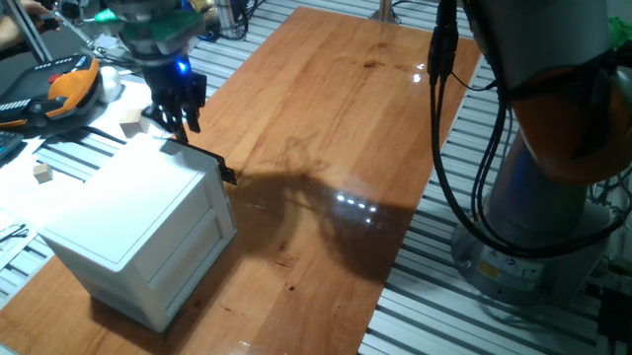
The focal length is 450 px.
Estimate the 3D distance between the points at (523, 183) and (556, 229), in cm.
7.7
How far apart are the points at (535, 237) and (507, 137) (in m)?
0.157
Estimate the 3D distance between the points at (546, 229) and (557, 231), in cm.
1.5
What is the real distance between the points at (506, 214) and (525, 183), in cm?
5.3
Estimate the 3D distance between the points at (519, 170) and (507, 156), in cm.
3.0
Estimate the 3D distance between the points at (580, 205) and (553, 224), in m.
0.047
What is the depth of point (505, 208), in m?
0.680
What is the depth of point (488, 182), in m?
0.718
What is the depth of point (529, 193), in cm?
66.2
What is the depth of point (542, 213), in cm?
65.2
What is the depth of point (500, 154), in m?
0.710
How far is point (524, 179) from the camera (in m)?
0.668
